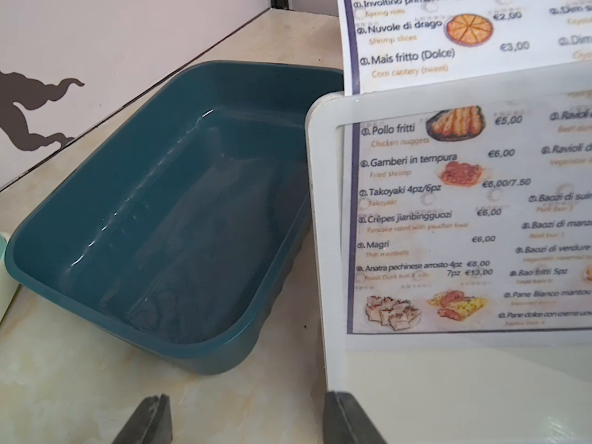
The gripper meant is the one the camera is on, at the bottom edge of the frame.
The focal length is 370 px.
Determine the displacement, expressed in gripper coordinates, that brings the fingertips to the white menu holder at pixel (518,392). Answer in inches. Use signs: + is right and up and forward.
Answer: [+5.8, -3.4, +2.9]
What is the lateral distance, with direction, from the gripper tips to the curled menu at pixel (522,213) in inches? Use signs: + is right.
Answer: +4.4
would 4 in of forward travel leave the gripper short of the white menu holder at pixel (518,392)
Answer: no
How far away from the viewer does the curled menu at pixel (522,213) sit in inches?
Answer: 5.9
